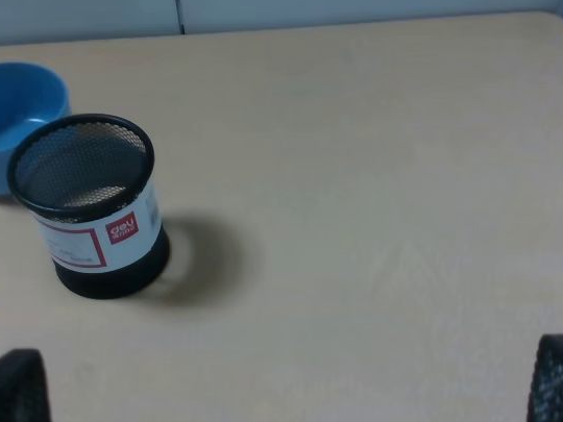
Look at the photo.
I'd like the distance from the camera to the spot at x=56, y=158. Answer: 40.0 centimetres
Can you tell how far the spot at x=524, y=68 is from the camera? Answer: 59.2 centimetres
how about the spot at x=164, y=97, is it farther than 20 centimetres from the camera Answer: Yep
Which would the camera see as farther away: the spot at x=19, y=120 or the spot at x=298, y=290? Answer: The spot at x=19, y=120
